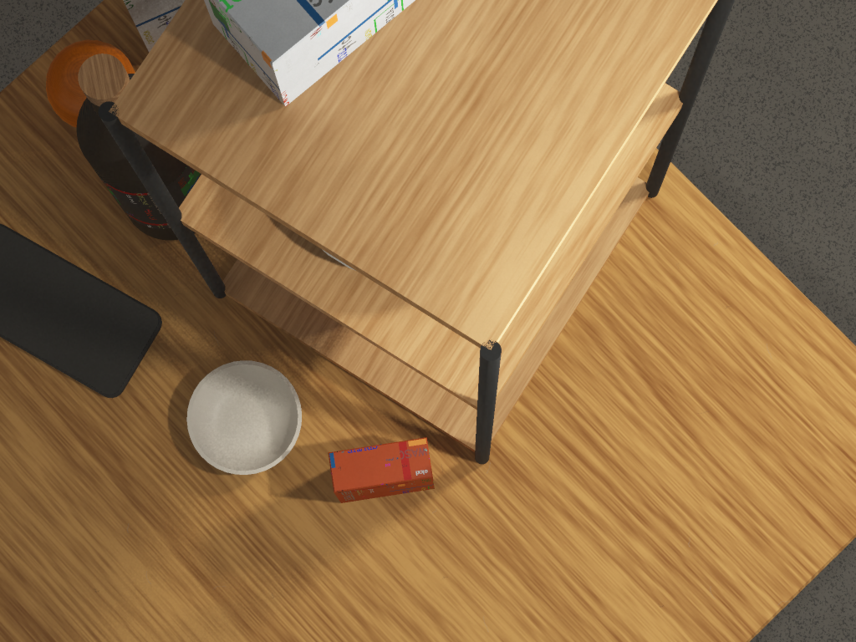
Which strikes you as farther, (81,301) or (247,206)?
(81,301)

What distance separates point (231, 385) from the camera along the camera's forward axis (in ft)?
4.967

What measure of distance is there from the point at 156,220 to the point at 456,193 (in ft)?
1.591

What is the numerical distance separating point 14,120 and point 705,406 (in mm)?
579

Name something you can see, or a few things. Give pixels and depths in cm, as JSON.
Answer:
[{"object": "box", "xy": [381, 470], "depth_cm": 142.1}]

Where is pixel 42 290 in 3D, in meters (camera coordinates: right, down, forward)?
(-0.295, -0.023, 1.529)

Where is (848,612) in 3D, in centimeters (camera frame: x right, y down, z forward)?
(47.5, 32.9, 226.0)

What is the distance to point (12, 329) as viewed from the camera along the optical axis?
1524 mm

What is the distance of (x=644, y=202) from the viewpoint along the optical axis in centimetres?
154.2

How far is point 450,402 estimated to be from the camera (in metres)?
1.503

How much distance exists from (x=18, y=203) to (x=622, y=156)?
0.514 meters

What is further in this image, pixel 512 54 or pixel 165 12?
pixel 165 12

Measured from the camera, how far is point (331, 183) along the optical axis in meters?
1.043

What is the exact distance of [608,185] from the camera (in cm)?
128.5

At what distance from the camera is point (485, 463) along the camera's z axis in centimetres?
150.7

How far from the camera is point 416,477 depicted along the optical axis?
4.656 feet

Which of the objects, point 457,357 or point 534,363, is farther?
point 534,363

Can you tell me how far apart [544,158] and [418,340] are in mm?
255
